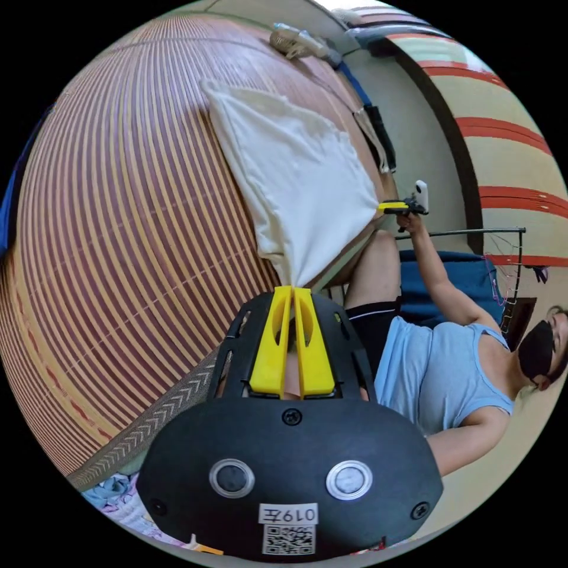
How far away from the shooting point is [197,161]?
0.16m

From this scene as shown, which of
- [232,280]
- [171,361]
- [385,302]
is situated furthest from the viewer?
[385,302]

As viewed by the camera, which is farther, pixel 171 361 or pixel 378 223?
pixel 378 223

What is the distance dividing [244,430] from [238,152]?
0.898 feet

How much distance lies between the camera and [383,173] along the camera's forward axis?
950 mm

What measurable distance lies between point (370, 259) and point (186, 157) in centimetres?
77.1

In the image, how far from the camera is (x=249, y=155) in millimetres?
193

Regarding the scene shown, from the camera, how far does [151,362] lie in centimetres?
13.1

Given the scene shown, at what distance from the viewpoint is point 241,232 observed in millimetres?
216

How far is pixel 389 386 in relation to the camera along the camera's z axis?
39.8 cm

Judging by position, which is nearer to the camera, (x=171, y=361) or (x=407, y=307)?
(x=171, y=361)

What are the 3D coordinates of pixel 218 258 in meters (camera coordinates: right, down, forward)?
(-0.085, -0.038, 0.195)

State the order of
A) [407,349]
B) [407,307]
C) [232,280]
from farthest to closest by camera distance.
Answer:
[407,307], [407,349], [232,280]

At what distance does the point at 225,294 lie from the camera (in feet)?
0.67

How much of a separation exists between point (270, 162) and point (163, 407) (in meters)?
0.37

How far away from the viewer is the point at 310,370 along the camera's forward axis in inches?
2.71

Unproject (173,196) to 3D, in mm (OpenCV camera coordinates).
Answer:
(-130, -105, 146)

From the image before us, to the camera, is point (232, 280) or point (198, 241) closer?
point (198, 241)

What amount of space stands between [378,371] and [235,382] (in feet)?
1.71

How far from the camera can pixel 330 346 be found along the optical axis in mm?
78

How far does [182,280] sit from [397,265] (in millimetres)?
892

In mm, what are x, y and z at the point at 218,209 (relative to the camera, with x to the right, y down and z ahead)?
(-87, -102, 188)

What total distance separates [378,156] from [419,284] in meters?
0.96
